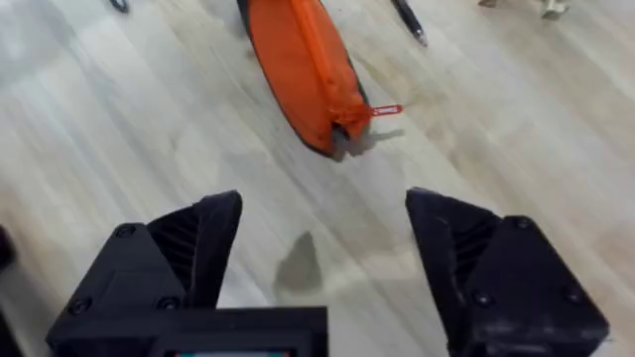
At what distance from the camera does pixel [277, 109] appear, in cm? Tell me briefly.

Relative to the camera, pixel [277, 109] sits at a depth of 39.2cm.

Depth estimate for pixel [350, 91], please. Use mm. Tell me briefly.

The range from the camera to pixel [350, 91] is 325mm.

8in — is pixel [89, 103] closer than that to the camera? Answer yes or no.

No.

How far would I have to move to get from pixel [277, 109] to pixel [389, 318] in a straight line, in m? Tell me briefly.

The estimated distance from pixel [389, 318] to pixel [277, 109] is 0.240m.

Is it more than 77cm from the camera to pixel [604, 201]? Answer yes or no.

No.

